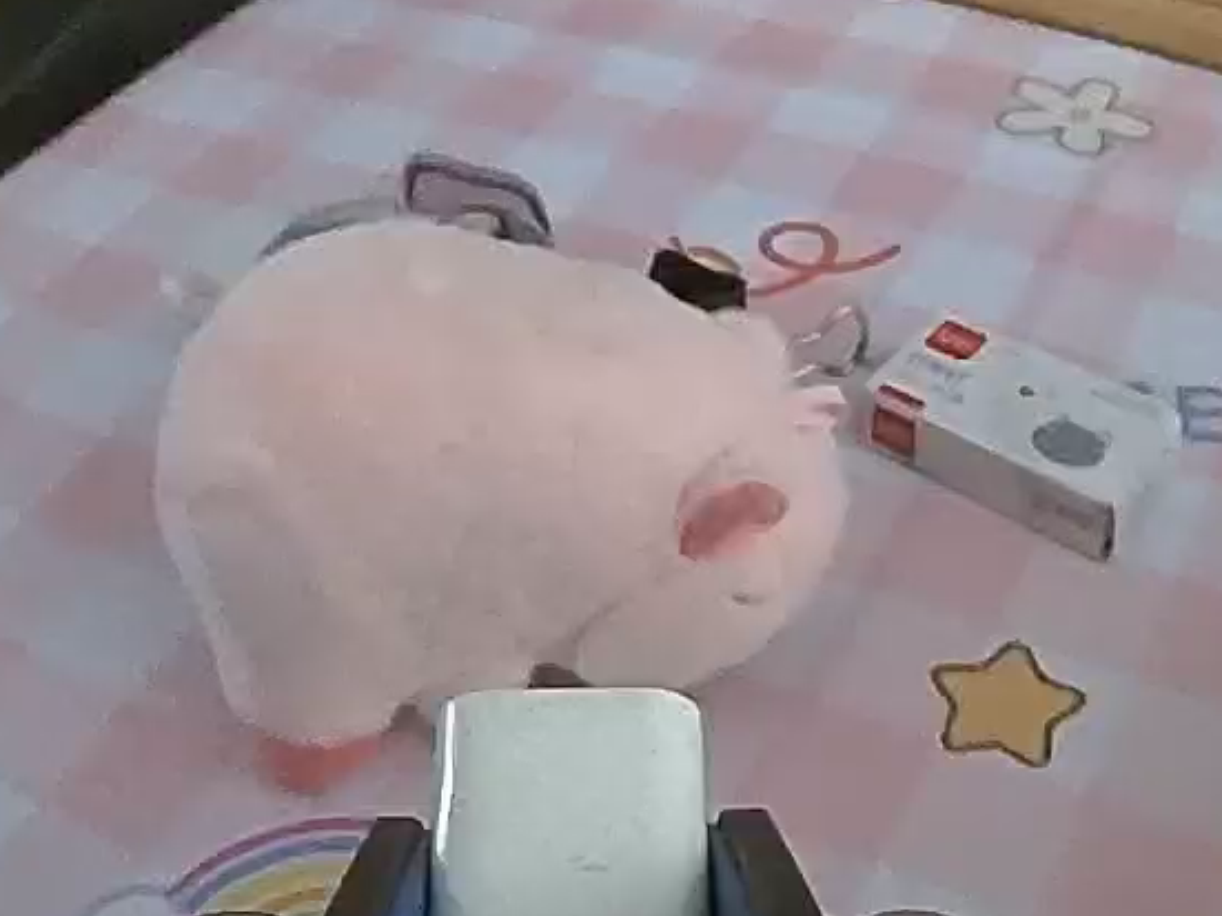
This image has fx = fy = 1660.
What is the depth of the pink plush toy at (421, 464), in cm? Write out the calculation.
Real span ~ 10.6 cm
Edge pixels: (158, 532), (813, 364)
Apparent span = sqrt((813 - 158)**2 + (532 - 364)**2) = 676 px
Depth = focal length * real span / apparent span = 1660 * 10.6 / 676 = 26.0 cm
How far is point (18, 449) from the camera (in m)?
0.343
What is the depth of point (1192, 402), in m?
0.321
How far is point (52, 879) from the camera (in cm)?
26.2
